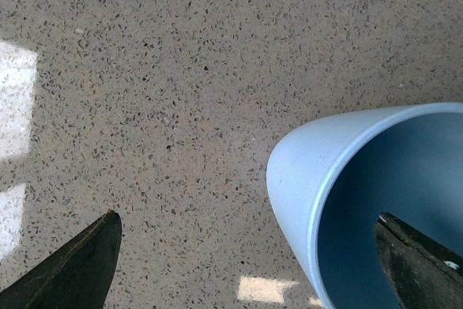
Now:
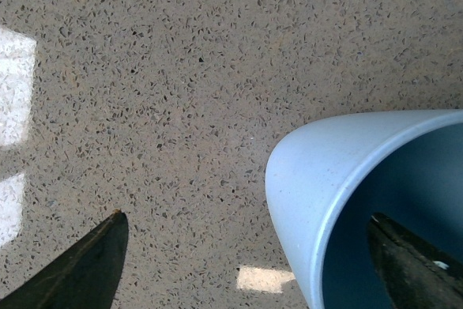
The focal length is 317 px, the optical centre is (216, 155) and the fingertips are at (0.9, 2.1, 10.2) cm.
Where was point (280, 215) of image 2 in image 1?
[281, 201]
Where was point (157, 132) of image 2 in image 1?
[166, 134]
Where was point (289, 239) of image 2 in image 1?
[289, 220]
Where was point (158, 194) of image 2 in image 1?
[167, 191]
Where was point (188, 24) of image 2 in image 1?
[194, 36]
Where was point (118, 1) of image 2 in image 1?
[131, 17]
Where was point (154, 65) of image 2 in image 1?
[163, 73]
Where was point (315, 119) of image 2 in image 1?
[311, 120]
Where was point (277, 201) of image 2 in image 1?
[277, 190]
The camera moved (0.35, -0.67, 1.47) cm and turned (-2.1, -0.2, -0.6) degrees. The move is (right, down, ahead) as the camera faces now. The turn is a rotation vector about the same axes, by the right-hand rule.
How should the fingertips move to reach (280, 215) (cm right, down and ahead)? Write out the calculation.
Same point in image 1: (281, 201)
Lens distortion: small
Corrected for the turn = (281, 201) rotated by (2.1, 0.2, 0.6) degrees = (281, 190)
Disparity in y = 190 - 215 = -25 px
Pixels from centre = 190 - 155 = 35 px
Depth = (focal length · move down - pixels from centre · move ahead) / disparity = (317 · (-0.67) - 35 · 1.47) / (-25) = (-212.39 - 51.45) / (-25) = -263.84 / (-25) = 10.6 cm
Right of the camera = (x - centre x) · depth / focal length = (280 - 216) · 10.6 / 317 = 2.1 cm
Down from the camera = (y - centre y) · depth / focal length = (215 - 155) · 10.6 / 317 = 2.0 cm
From the fingertips = (right, down, depth) - fingertips = (2.1, 2.0, 10.6) - (0.9, 2.1, 10.2) = (1.2, -0.1, 0.4) cm
Would the fingertips close on that exact spot? yes
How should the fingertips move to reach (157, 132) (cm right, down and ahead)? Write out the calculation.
Same point in image 1: (166, 134)
Lens distortion: small, but the point shifts too little to triangulate reliably
Depth ≈ 16.9 cm
Right of the camera = (x - centre x) · depth / focal length = (157 - 216) · 16.9 / 317 = -3.1 cm
Down from the camera = (y - centre y) · depth / focal length = (132 - 155) · 16.9 / 317 = -1.2 cm
From the fingertips = (right, down, depth) - fingertips = (-3.1, -1.2, 16.9) - (0.9, 2.1, 10.2) = (-4.0, -3.3, 6.7) cm
Would the fingertips close on that exact spot? no
